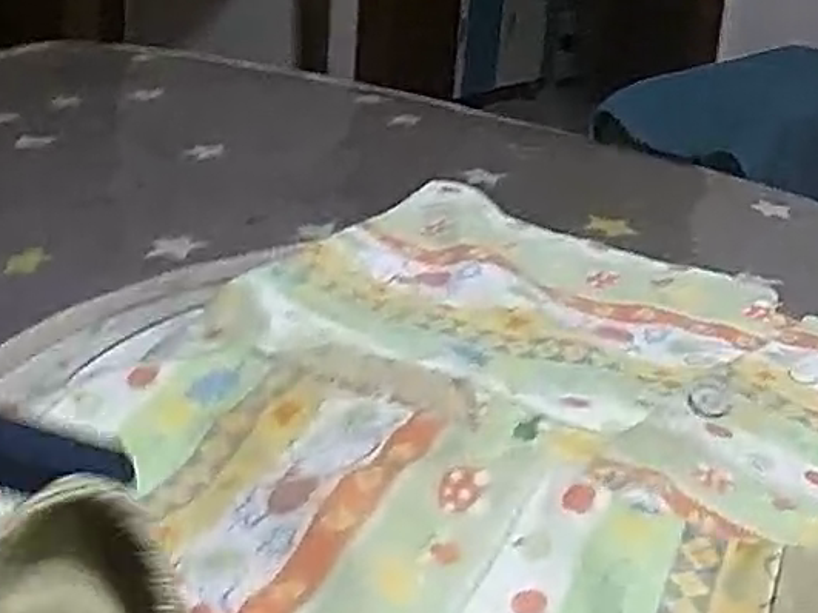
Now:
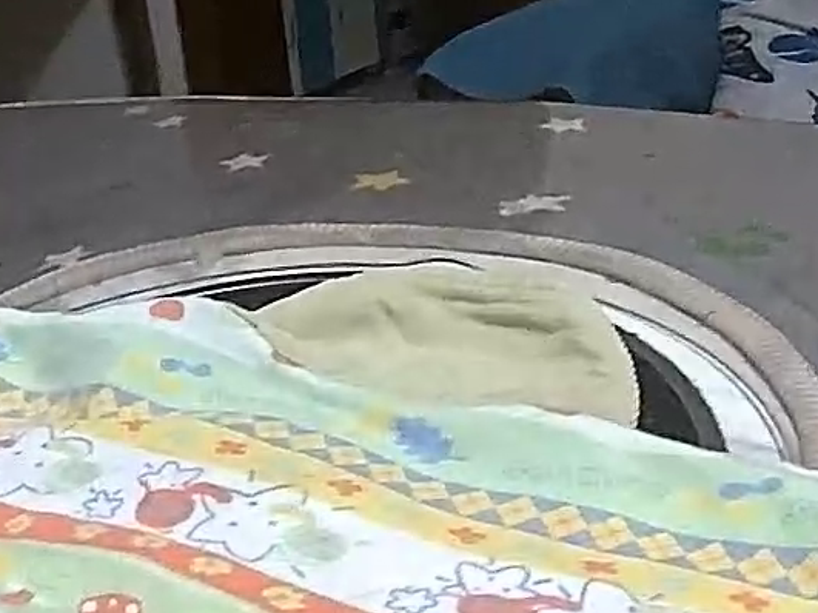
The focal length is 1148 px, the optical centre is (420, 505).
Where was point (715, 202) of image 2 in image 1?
out of view
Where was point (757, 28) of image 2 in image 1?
out of view
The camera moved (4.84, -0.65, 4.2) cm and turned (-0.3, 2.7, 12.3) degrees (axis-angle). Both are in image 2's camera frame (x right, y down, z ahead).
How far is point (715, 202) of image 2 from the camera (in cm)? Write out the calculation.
Match in image 1: out of view, so can't triangulate
Depth by eye ≈ 40.4 cm
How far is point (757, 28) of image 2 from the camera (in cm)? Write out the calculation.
Match in image 1: out of view, so can't triangulate
Depth by eye ≈ 156.7 cm
